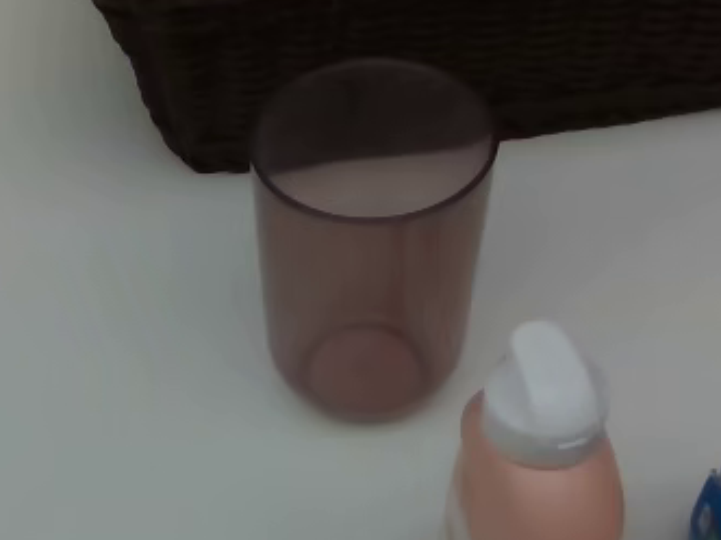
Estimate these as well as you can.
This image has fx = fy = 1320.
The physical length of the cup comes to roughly 115 millimeters.
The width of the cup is 67 millimeters.
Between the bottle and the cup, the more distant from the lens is the cup.
